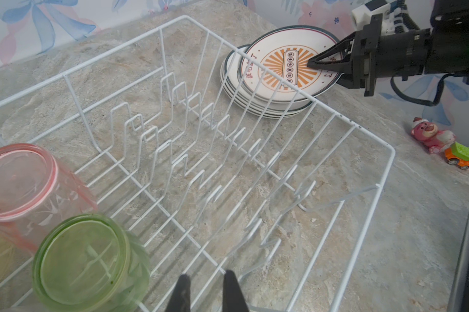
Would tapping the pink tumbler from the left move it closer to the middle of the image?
yes
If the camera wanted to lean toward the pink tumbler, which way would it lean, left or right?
left
